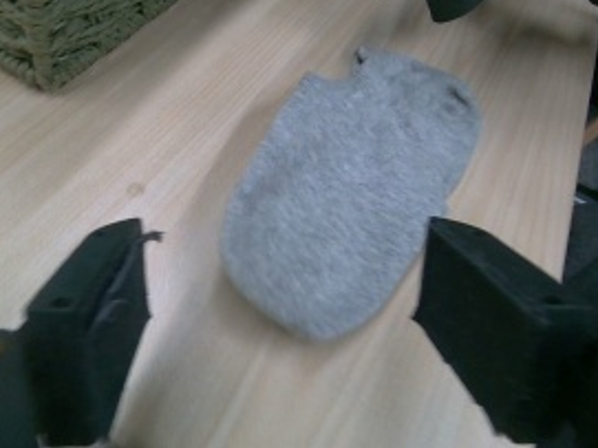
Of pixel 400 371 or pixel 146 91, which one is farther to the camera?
pixel 146 91

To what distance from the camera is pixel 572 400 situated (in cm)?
7.7

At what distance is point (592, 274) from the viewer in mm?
281

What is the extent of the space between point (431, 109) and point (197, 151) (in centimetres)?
11.1

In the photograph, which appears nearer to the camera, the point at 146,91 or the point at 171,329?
the point at 171,329

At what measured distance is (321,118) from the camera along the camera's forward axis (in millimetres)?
186

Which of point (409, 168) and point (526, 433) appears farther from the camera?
point (409, 168)

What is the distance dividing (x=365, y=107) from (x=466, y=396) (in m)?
0.118

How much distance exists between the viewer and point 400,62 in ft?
0.784

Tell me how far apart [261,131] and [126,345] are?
0.409ft

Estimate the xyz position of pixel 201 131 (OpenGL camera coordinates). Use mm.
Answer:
(-38, 36, -182)

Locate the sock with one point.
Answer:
(349,193)

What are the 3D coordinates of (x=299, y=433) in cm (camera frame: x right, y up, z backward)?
(0.0, -5.9, -13.5)

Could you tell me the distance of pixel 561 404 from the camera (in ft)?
0.254

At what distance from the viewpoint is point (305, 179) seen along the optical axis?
0.598ft

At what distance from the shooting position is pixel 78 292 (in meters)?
0.069

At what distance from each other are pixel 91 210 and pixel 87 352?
9.5 cm

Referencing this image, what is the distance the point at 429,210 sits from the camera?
191mm
